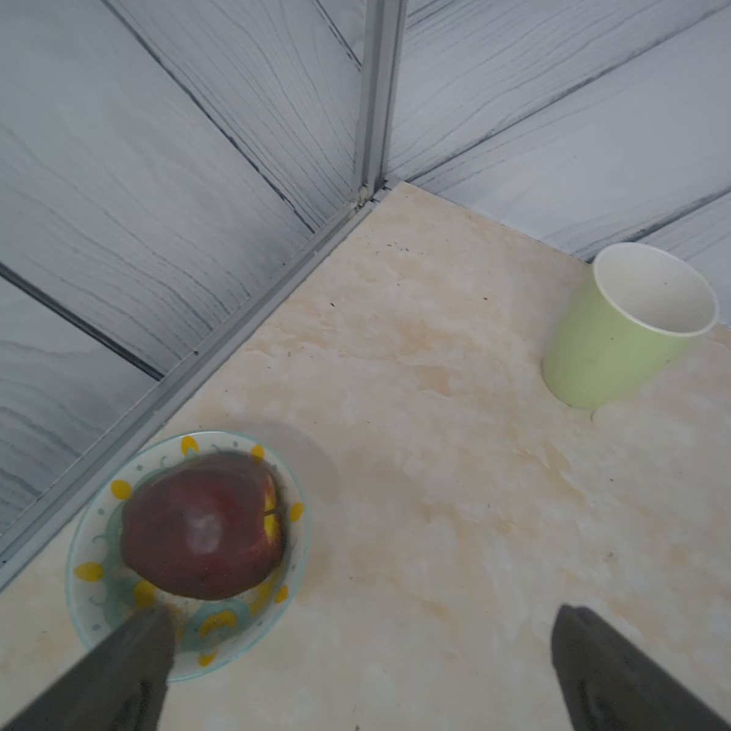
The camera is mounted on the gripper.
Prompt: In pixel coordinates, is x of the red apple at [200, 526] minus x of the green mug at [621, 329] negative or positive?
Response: Negative.

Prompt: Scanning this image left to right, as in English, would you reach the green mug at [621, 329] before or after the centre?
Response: After.

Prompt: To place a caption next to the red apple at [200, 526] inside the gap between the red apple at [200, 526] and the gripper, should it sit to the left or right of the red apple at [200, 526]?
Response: Right.

